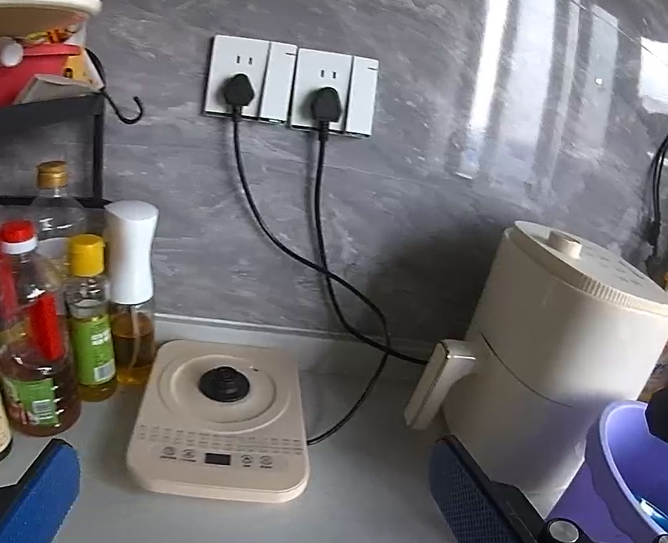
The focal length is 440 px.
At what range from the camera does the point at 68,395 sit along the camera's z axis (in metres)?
0.366

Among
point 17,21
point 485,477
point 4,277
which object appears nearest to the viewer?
point 485,477

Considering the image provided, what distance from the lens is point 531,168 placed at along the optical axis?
0.520 meters

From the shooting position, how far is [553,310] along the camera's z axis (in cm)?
36.9

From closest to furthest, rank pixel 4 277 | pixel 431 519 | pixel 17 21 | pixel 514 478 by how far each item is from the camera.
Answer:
pixel 17 21 < pixel 4 277 < pixel 431 519 < pixel 514 478

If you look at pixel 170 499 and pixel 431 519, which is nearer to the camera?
pixel 170 499

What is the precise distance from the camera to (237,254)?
506mm

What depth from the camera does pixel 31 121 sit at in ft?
0.787

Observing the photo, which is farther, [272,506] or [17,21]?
[272,506]

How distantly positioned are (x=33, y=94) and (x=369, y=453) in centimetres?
45.8

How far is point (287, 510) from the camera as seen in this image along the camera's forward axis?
359 mm

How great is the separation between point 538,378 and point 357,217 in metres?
0.267

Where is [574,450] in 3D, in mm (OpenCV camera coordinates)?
(266, 176, 391)

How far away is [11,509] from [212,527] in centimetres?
31.5

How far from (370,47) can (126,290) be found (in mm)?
369

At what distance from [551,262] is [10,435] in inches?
21.47

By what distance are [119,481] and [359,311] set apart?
35.0 cm

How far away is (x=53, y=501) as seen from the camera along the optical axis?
76 mm

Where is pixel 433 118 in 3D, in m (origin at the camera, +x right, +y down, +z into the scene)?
(0.119, -0.175, 0.478)

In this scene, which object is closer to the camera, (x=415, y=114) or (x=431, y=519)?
(x=431, y=519)

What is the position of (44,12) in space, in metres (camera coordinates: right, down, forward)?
(-0.126, -0.129, 0.148)

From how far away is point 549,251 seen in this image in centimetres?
38.6

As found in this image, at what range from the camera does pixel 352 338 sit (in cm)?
57.1
